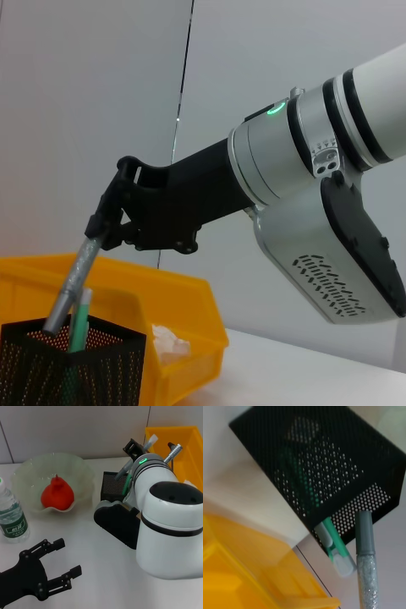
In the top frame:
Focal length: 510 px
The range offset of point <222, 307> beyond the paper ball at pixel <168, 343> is 35.1 cm.
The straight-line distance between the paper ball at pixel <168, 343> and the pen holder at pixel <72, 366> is 21.5 cm.
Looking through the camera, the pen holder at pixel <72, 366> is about 30.7 cm away.
